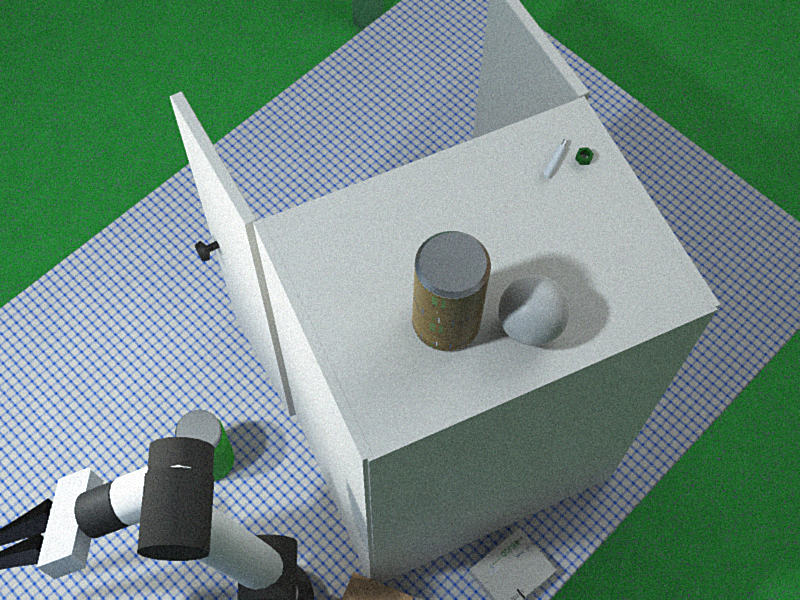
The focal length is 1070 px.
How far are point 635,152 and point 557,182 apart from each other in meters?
0.737

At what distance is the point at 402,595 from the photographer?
1406mm

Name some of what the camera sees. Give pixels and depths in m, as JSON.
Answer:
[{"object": "can", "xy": [449, 290], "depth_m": 0.913}, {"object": "box", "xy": [513, 569], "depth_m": 1.460}]

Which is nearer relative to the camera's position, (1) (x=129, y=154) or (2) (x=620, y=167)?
(2) (x=620, y=167)

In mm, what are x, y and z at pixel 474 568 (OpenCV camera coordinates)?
(101, 365, 1460)

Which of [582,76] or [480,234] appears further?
[582,76]

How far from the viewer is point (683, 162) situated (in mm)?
1787

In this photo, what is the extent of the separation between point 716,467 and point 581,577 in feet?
1.270

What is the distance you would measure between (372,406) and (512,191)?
0.274 meters

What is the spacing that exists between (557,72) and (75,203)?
5.572ft

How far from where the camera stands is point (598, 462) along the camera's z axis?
1417mm

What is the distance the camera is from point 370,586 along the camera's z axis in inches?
55.54

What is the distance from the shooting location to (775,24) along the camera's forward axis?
9.336 ft

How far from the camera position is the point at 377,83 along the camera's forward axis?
1.852m

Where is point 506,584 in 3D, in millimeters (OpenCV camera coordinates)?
(144, 385, 1451)

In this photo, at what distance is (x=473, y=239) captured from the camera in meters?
0.935

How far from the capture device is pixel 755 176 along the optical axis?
103.71 inches

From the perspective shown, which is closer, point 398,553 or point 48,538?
point 48,538
